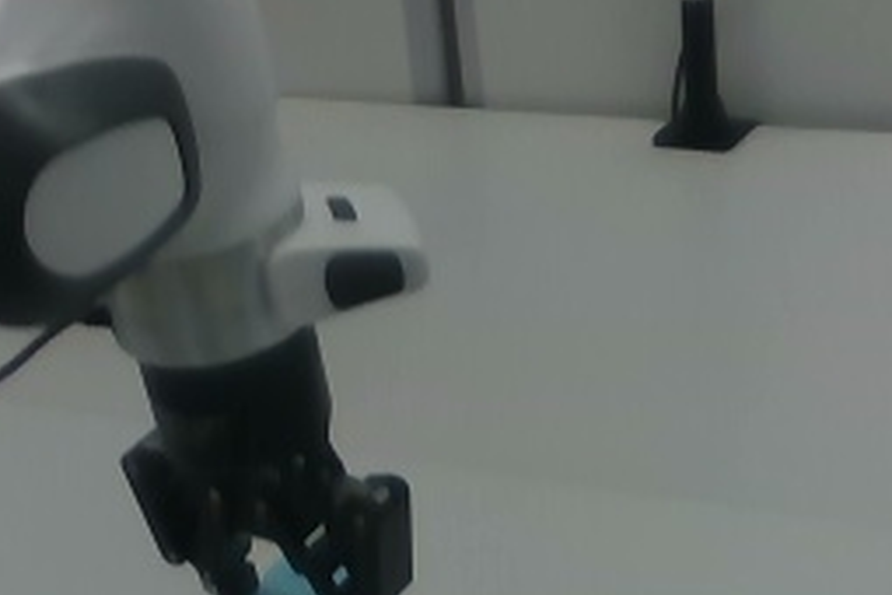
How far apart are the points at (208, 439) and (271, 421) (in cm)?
2.7
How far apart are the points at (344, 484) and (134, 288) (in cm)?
12.6
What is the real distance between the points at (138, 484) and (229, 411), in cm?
10.9
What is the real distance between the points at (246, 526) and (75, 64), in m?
0.25
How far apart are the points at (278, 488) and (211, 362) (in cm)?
6.4
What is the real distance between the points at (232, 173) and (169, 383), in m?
0.10
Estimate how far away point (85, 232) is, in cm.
73.3
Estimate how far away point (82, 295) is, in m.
0.76
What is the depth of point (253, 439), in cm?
85.9
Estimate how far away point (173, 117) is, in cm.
75.0
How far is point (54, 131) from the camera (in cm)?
71.4
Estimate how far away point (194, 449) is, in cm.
86.7
